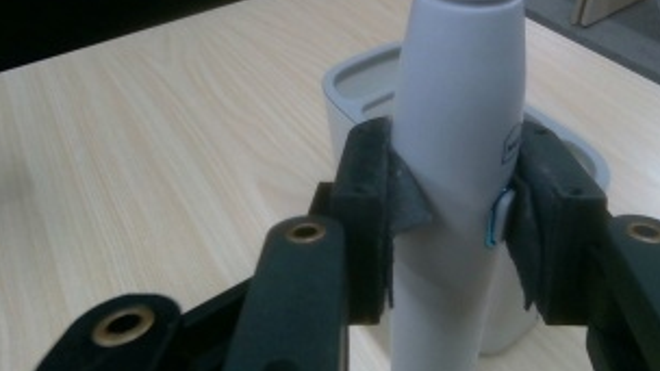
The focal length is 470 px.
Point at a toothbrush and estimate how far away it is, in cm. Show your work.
Pixel: (461, 124)
Edge pixels: (393, 116), (520, 130)
Apparent size = sqrt((520 - 393)**2 + (130 - 116)**2) = 128 px
Real size ~ 2.4 cm
Distance from the camera = focal length * real size / apparent size = 470 * 2.4 / 128 = 8.8 cm
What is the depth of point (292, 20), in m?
0.531
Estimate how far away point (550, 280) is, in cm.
7.8
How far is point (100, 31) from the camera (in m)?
0.570
